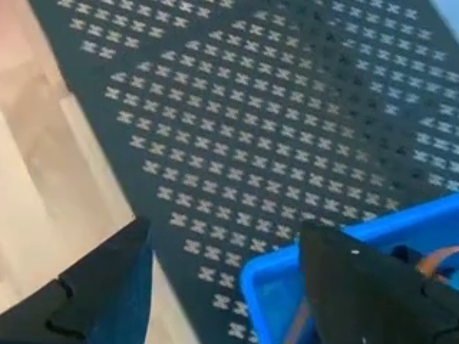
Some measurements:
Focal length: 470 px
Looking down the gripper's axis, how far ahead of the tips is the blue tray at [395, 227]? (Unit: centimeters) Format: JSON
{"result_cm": 9.4}
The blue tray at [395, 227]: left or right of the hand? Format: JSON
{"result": "right"}
